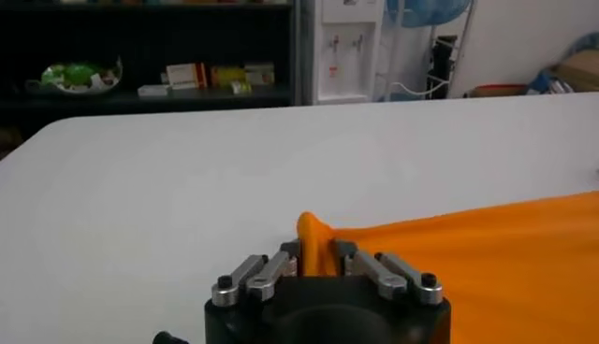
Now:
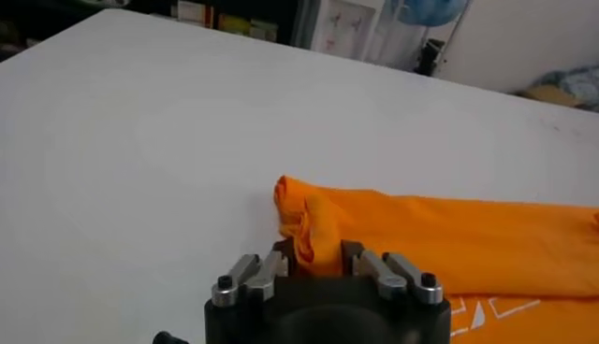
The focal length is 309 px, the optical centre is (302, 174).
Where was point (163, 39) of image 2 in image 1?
[118, 161]
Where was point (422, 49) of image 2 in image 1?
[433, 48]
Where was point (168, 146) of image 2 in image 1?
out of view
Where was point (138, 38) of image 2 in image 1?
[82, 172]
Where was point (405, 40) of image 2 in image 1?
[412, 45]
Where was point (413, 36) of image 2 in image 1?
[420, 39]
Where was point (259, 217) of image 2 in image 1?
out of view
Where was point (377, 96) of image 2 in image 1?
[451, 172]
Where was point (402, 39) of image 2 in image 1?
[408, 44]
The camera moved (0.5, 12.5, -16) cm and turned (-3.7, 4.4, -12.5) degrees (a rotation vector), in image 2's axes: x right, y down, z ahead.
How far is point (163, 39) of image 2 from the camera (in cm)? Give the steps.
Same point in image 1: (118, 161)
Lens distortion: small
Without the rotation = (118, 161) rotated by (3.7, -4.4, 12.5) degrees = (93, 95)
Shift in x = 93 - 163 = -70 px
Pixels from centre = 93 - 302 = -209 px
Depth = (focal length * move right - pixels from centre * move ahead) / shift = (309 * 0.5 - (-209) * (-16)) / (-70) = (154.5 - 3344) / (-70) = -3189.5 / (-70) = 45.6 cm
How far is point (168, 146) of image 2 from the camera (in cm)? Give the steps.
Same point in image 1: out of view, so can't triangulate
Depth ~ 27.6 cm
